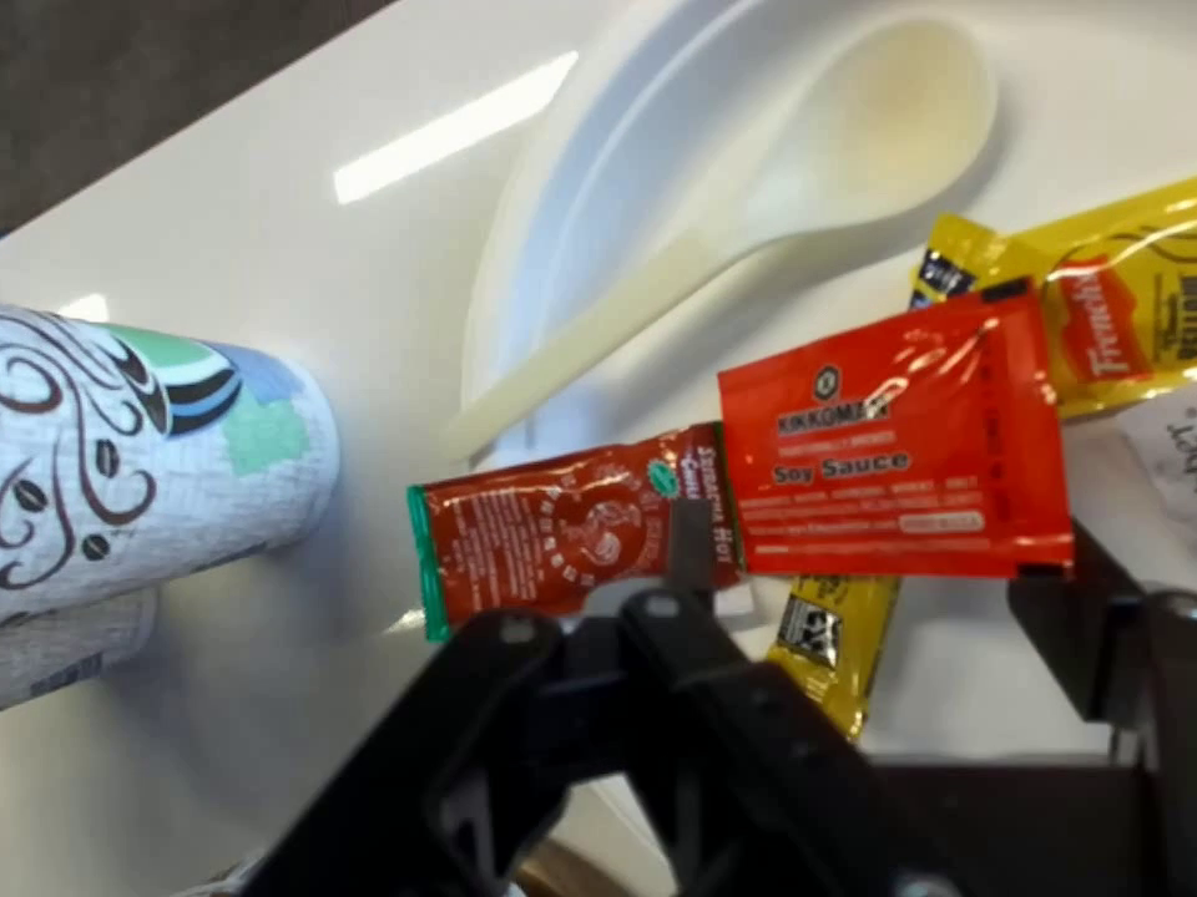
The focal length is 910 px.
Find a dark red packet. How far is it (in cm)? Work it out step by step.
Location: (551, 528)
Edge pixels: (419, 560), (731, 502)
Span in the image = sqrt((731 - 419)^2 + (560 - 502)^2) = 317 px
Physical span ≈ 7.5 cm
Depth = focal length * physical span / span in the image = 910 * 7.5 / 317 = 21.5 cm
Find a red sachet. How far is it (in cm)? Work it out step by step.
Location: (894, 435)
Edge pixels: (873, 323), (915, 575)
Span in the image = sqrt((915 - 873)^2 + (575 - 323)^2) = 255 px
Physical span ≈ 4.7 cm
Depth = focal length * physical span / span in the image = 910 * 4.7 / 255 = 16.8 cm
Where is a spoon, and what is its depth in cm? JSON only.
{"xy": [863, 136], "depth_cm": 18.7}
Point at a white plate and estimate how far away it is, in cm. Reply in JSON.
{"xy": [1150, 86], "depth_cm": 16.7}
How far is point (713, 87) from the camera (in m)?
0.199
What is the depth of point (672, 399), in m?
0.215
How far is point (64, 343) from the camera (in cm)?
20.3
